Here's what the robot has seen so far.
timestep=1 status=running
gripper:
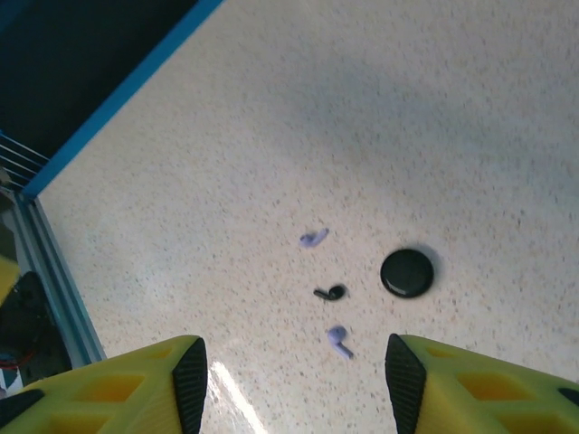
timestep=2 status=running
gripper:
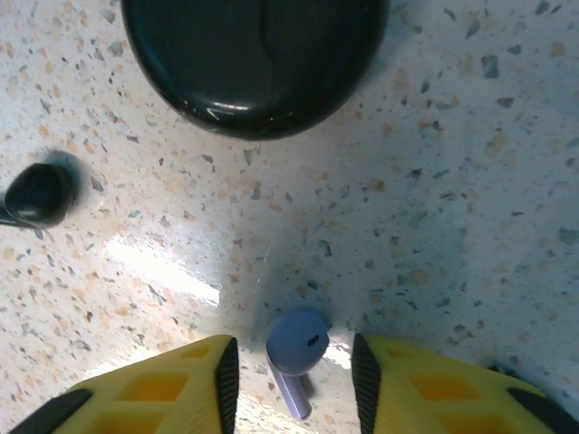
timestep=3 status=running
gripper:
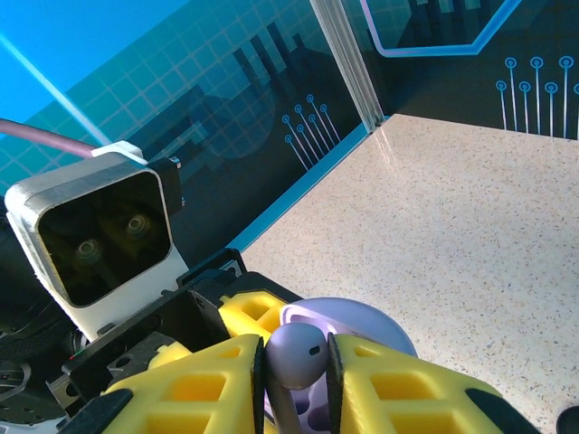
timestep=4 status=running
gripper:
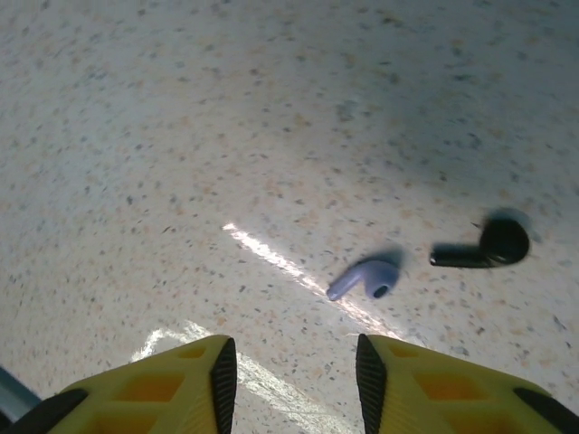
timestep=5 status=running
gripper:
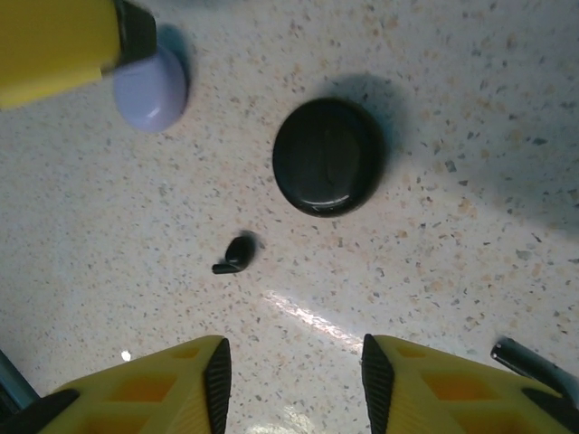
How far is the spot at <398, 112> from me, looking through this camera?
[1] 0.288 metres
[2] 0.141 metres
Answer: 2
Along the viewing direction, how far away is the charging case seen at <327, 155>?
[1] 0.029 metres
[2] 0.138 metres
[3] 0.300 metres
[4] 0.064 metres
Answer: 2
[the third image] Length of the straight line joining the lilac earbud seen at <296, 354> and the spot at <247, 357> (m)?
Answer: 0.013 metres
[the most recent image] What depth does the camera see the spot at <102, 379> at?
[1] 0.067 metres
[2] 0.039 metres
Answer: 1
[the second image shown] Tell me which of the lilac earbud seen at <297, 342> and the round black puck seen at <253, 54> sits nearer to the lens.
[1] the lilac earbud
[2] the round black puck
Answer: 2
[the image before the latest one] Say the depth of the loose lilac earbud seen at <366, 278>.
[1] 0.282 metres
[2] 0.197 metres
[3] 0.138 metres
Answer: 3
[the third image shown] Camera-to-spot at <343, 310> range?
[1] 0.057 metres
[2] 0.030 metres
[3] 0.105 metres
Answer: 3
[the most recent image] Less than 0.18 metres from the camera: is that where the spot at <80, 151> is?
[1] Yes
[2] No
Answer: 2
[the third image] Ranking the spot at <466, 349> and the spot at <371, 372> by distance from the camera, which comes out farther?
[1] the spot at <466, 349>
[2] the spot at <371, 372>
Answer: 1
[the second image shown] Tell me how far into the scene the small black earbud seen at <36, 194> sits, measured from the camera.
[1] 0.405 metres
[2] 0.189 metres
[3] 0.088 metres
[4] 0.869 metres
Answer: 3
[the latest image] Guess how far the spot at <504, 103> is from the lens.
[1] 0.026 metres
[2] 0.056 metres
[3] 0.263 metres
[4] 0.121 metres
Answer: 4
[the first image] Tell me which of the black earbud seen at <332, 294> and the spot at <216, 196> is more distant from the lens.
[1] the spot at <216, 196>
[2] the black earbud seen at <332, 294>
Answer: 1
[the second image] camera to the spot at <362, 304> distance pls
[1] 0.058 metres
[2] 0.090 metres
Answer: 2
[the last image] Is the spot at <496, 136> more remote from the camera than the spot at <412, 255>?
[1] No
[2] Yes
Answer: 1
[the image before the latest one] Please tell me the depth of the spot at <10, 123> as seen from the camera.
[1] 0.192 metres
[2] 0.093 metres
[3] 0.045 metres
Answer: 1
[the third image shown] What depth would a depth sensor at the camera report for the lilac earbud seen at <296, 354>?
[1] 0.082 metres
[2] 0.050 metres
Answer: 1
